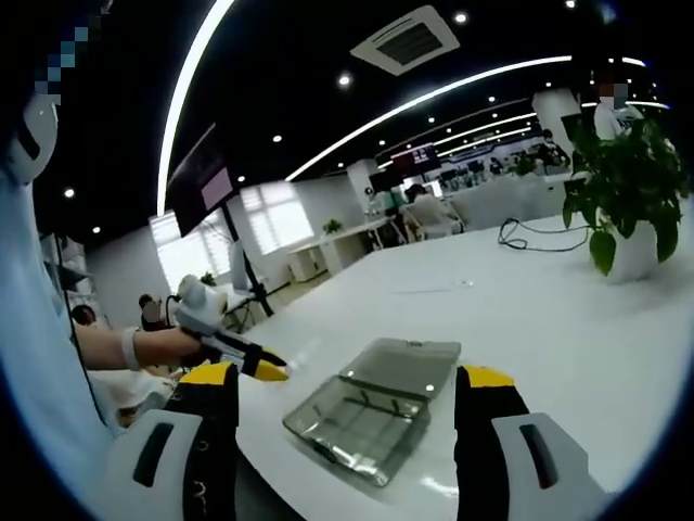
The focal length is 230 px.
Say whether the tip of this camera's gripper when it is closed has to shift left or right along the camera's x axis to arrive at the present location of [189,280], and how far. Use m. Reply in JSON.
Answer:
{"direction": "left", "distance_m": 0.219}

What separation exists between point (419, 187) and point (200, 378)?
2364mm

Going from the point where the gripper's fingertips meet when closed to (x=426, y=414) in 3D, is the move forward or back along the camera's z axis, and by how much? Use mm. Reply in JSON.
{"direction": "forward", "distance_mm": 84}

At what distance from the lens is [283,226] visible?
525.3 centimetres

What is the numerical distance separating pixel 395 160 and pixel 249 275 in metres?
2.31

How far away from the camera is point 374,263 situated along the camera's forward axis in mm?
1155

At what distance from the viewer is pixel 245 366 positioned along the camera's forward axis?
0.26 meters

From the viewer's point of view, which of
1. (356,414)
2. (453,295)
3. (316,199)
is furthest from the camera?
(316,199)

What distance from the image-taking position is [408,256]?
1.01m

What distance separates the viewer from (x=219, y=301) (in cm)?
28.7

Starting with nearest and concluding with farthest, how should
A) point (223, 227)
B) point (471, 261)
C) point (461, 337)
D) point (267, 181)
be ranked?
point (461, 337) < point (471, 261) < point (223, 227) < point (267, 181)

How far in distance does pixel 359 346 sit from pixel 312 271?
456.5 centimetres

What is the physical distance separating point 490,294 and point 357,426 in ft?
1.26

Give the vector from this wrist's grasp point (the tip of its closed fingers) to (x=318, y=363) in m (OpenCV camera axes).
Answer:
(-0.066, 0.146, 0.329)

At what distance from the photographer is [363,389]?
0.29 m

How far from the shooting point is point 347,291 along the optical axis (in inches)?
34.31

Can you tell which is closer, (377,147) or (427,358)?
(427,358)

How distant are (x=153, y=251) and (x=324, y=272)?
3776 millimetres

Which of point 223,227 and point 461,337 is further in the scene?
point 223,227

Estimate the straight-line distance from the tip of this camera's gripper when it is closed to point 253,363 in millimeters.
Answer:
207

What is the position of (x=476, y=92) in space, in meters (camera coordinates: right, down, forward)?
(2.552, -3.413, 3.037)

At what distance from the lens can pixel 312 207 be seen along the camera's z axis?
5682mm

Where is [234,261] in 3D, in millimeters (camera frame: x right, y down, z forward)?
(-537, -20, 1002)

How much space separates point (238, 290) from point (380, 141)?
5.16 meters

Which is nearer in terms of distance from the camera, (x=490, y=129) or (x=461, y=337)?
(x=461, y=337)

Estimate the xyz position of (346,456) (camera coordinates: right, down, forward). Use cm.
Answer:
(-0.1, 23.4, 20.9)

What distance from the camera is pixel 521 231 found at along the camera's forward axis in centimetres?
70.8
